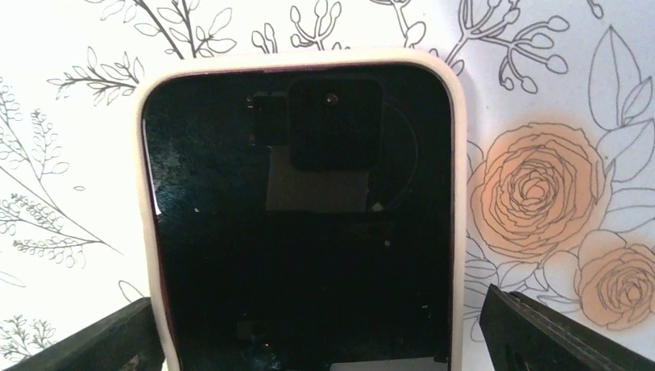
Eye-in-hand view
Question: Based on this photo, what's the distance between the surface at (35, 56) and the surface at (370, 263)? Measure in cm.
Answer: 9.7

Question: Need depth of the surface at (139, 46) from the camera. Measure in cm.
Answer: 8.4

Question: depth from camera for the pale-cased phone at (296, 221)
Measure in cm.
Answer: 8.9

